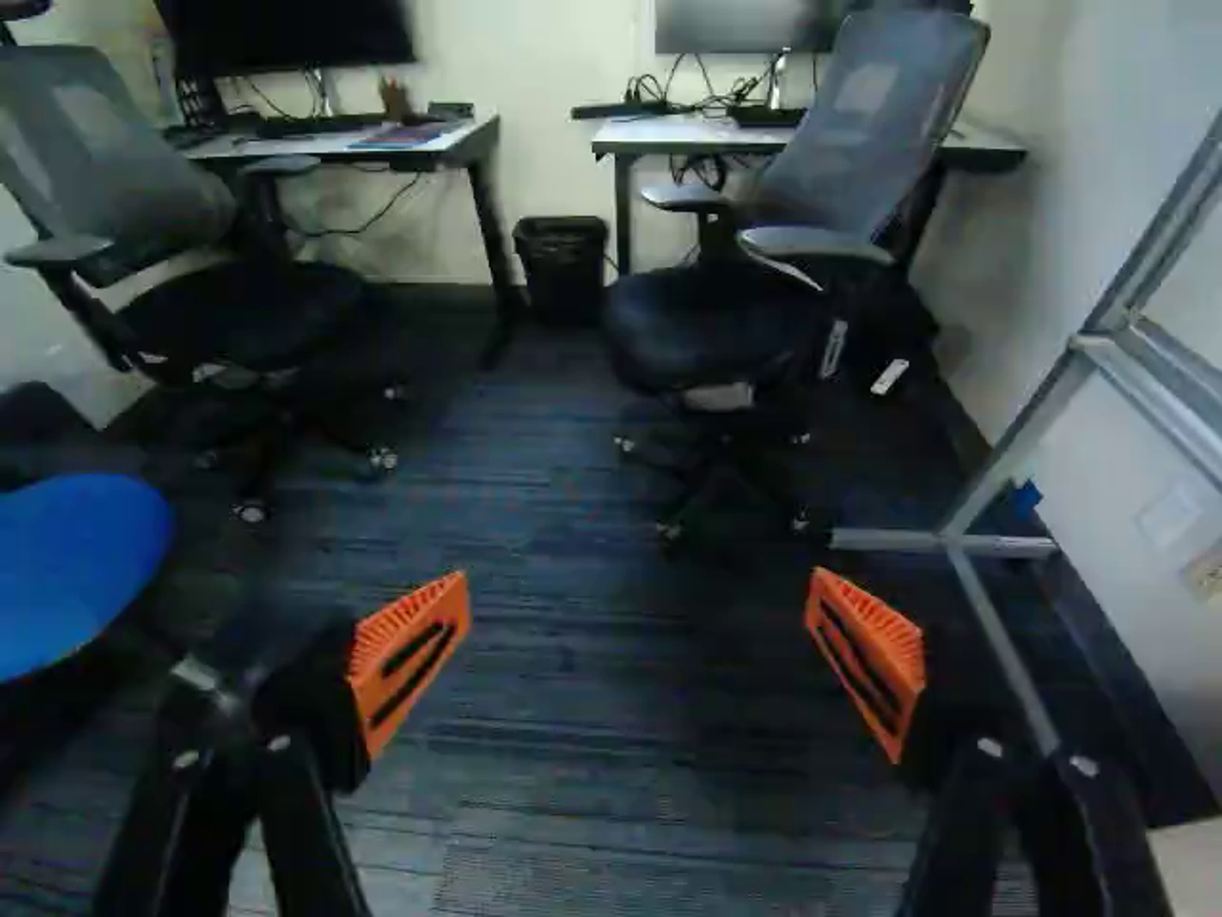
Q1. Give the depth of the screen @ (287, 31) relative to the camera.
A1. 4.6ft.

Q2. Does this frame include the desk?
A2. Yes.

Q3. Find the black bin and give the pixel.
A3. (564, 266)

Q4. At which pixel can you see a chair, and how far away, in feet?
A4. (230, 316), 3.6ft

